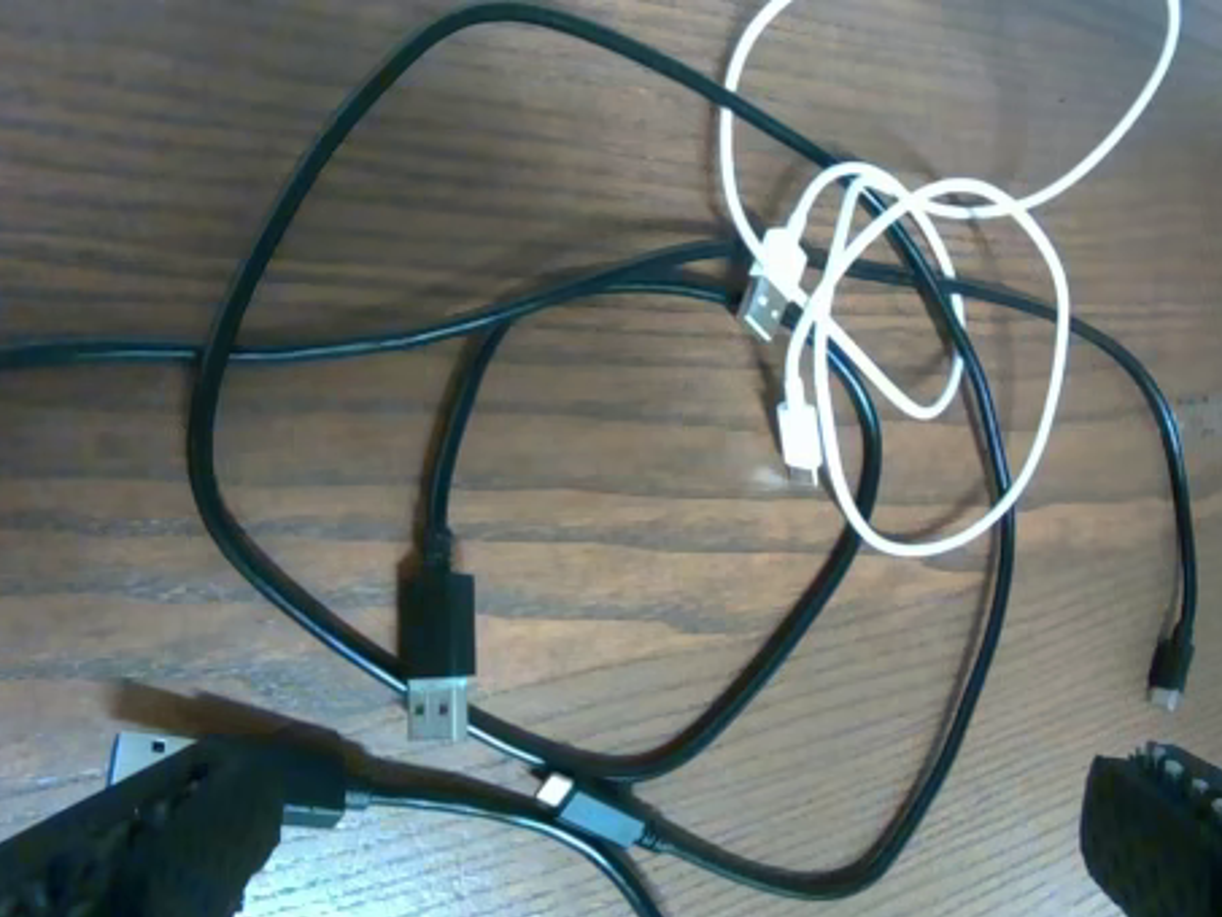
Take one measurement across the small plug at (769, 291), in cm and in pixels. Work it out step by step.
Physical size ≈ 2.9 cm
Edges: (755, 330), (792, 234)
Apparent size = sqrt((792 - 755)^2 + (330 - 234)^2) = 103 px
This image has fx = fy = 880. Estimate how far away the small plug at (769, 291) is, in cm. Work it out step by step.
Depth = focal length * physical size / apparent size = 880 * 2.9 / 103 = 24.8 cm
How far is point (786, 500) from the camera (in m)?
0.238
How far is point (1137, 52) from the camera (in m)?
0.340
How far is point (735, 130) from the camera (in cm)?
23.9
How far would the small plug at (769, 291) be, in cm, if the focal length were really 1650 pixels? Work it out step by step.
Depth = focal length * physical size / apparent size = 1650 * 2.9 / 103 = 46.5 cm
